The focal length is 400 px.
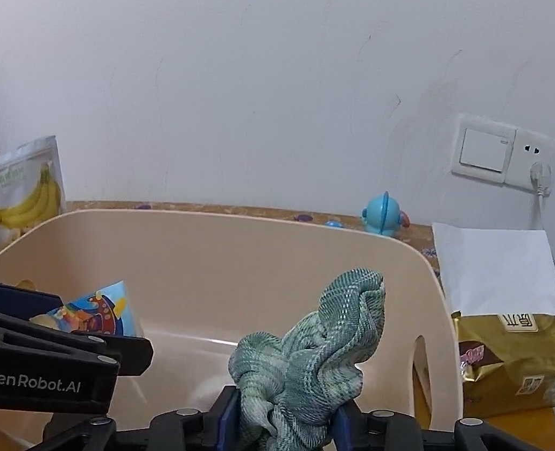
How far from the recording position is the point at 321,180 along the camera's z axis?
22.34 inches

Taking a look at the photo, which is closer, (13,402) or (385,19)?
(13,402)

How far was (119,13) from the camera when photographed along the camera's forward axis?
19.48 inches

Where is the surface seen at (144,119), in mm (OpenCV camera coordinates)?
(-195, -163, 564)

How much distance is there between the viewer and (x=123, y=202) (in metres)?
0.621

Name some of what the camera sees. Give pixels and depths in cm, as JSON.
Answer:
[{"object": "crumpled green checked cloth", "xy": [313, 351], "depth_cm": 11.6}, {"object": "gold packet", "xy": [517, 361], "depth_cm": 22.9}]

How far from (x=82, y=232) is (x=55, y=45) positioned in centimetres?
41.6

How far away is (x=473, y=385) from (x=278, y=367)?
18.1 cm

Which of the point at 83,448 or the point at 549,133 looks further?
the point at 549,133

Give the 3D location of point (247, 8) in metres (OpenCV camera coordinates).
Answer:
(-0.040, -0.291, 0.478)

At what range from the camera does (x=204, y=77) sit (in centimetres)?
52.7

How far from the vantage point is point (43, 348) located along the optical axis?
0.111 meters

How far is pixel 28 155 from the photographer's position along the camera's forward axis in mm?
409

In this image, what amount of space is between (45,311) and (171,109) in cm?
41.7

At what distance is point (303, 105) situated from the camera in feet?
1.728

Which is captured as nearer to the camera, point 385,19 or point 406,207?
point 385,19

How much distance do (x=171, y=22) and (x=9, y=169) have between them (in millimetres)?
284

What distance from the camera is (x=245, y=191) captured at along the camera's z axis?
59.1 cm
